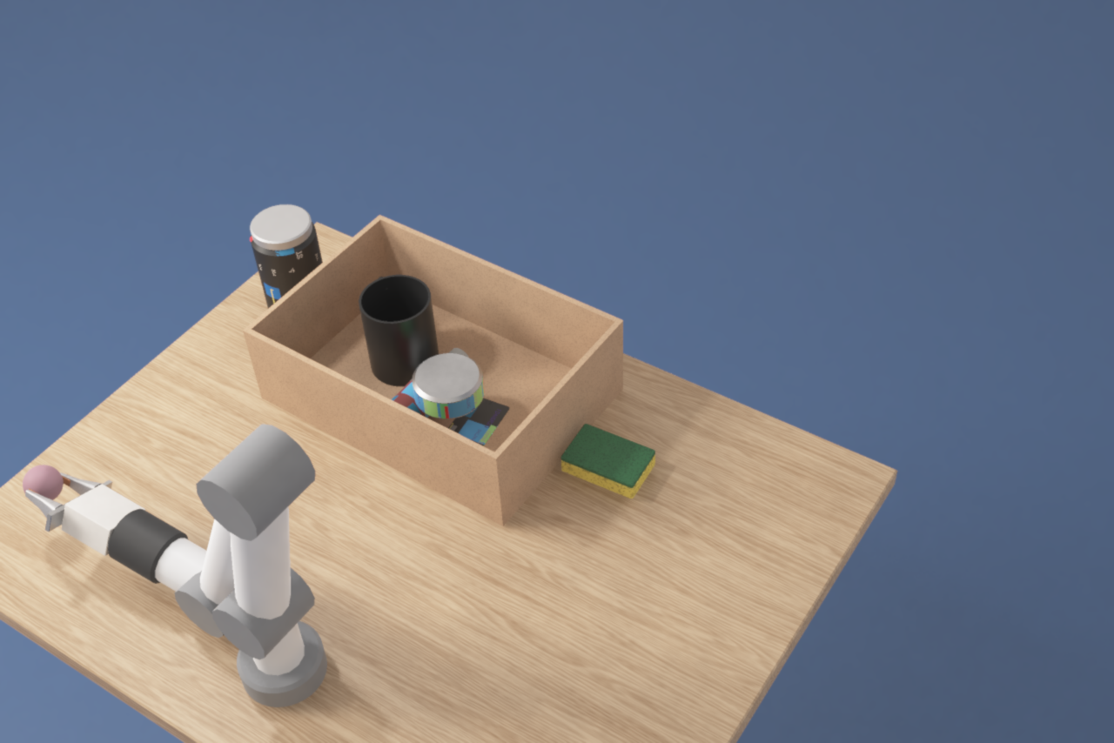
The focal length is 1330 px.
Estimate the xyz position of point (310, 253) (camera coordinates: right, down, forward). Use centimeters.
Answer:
(-32.0, -15.3, 172.9)

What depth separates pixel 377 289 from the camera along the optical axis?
168.6cm

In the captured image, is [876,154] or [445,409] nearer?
[445,409]

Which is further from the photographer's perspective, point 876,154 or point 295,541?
point 876,154

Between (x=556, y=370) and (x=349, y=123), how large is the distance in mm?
1925

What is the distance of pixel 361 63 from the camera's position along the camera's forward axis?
3.641 metres

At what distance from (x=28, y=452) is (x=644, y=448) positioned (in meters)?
1.606

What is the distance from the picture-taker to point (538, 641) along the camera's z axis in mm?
1433

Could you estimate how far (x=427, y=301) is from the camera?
5.406ft

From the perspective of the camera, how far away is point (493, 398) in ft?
5.520

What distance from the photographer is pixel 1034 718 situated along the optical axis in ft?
7.208

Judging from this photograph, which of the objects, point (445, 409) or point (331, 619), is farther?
point (445, 409)

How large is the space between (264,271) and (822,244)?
164.9cm

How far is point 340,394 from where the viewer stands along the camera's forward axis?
5.157ft

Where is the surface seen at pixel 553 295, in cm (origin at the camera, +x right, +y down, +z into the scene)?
(-0.4, -9.4, 164.0)

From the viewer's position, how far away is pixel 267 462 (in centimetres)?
112.4

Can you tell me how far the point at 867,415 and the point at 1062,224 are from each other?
31.09 inches
